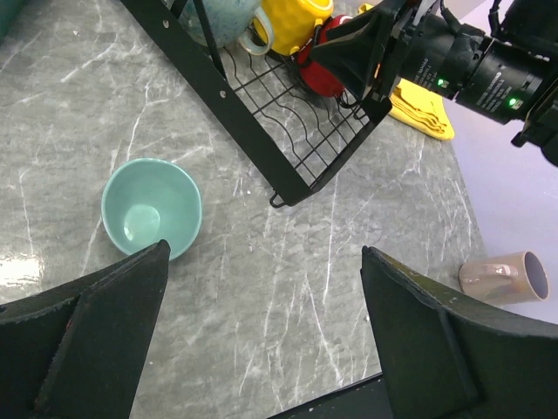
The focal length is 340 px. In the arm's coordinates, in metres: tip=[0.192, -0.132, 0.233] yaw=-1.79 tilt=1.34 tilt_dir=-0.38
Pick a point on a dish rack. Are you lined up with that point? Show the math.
Dish rack: at (297, 134)
Spot straight below the gripper: (133, 306)
Error right in the image ≈ 0.188 m
Error up in the image ≈ 0.267 m
Image right, in the arm's axes = (cos(yaw), sin(yaw)) = (cos(-1.79), sin(-1.79)) = (-0.217, -0.976)
Image up, in the arm's axes = (-sin(yaw), cos(yaw)) = (0.976, -0.217)
Move = error right * image right + error up * image up = 0.188 * (-0.217, -0.976) + 0.267 * (0.976, -0.217) = (0.220, -0.241) m
Goal = tip + move = (0.192, -0.132) + (0.220, -0.241) = (0.412, -0.373) m
Distance to move = sqrt(0.220^2 + (-0.241)^2) = 0.326 m
Lined up (within 0.02 m)? 0.326 >= 0.02, so no
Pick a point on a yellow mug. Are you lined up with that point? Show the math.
Yellow mug: at (295, 17)
Spot straight below the gripper: (133, 306)
Error right in the image ≈ 0.118 m
Error up in the image ≈ 0.379 m
Image right, in the arm's axes = (cos(yaw), sin(yaw)) = (cos(-1.79), sin(-1.79)) = (-0.217, -0.976)
Image up, in the arm's axes = (-sin(yaw), cos(yaw)) = (0.976, -0.217)
Move = error right * image right + error up * image up = 0.118 * (-0.217, -0.976) + 0.379 * (0.976, -0.217) = (0.344, -0.197) m
Goal = tip + move = (0.192, -0.132) + (0.344, -0.197) = (0.536, -0.329) m
Distance to move = sqrt(0.344^2 + (-0.197)^2) = 0.396 m
Lined up (within 0.02 m)? 0.396 >= 0.02, so no
